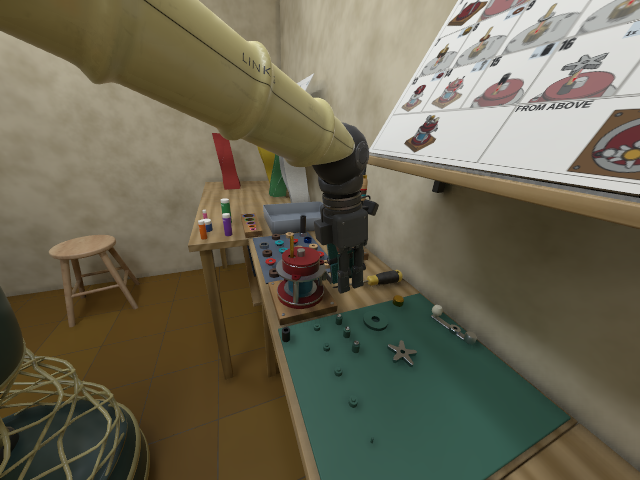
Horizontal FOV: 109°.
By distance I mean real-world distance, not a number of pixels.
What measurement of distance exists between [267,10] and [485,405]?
2142mm

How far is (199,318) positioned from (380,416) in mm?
1465

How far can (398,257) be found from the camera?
681 millimetres

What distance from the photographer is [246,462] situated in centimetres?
85.0

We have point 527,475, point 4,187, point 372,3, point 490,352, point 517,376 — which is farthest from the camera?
point 4,187

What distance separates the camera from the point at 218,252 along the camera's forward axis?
6.556 ft

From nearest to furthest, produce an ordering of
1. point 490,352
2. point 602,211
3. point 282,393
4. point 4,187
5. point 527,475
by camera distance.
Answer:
point 602,211
point 527,475
point 490,352
point 282,393
point 4,187

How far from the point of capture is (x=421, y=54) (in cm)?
52.6

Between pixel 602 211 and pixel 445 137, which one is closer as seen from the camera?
pixel 602 211

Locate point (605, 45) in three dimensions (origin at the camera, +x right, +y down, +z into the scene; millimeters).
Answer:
(240, -164, 192)

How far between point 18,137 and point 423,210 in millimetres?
2167

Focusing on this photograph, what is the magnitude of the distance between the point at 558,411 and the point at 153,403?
4.501 feet

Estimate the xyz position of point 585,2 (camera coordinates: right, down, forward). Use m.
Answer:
(0.252, -0.225, 0.216)

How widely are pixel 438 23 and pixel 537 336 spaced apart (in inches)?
24.89

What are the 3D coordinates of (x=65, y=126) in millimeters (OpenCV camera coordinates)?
(-1505, -671, 1349)

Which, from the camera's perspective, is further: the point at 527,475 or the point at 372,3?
the point at 372,3

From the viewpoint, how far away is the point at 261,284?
609mm

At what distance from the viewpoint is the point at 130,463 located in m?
0.71

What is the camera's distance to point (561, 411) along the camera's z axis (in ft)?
1.14

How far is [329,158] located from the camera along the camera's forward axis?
0.28 m

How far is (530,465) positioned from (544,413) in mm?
90

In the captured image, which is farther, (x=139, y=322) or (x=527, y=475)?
(x=139, y=322)

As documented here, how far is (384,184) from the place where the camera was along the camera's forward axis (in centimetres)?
70.3
